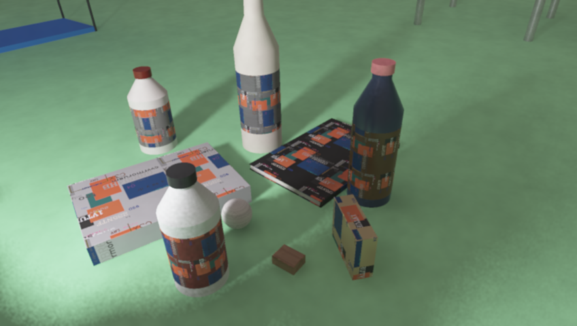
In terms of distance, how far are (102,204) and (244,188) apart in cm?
20.1

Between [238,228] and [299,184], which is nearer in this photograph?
[238,228]

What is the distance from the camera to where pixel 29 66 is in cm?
115.9

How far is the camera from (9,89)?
3.311ft

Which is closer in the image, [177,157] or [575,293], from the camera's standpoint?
[575,293]

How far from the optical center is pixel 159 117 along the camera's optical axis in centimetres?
69.4

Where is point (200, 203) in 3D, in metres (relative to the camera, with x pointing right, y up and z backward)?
(-0.091, -0.042, -0.405)

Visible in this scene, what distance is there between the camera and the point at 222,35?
4.612 ft

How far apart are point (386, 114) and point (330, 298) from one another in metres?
0.239

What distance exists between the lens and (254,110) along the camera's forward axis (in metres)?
0.677

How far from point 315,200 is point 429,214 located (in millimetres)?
167

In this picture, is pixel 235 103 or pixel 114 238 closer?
pixel 114 238

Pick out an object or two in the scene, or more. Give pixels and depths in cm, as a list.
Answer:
- bottle [151,113]: 68.4 cm
- box [137,196]: 56.7 cm
- ball [237,213]: 52.8 cm

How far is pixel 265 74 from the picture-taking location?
64.4 cm

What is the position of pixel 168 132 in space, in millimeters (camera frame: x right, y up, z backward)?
(-221, 57, -720)

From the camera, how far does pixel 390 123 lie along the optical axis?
1.679 ft

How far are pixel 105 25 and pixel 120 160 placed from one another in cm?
110.0

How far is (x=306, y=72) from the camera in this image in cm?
107.6
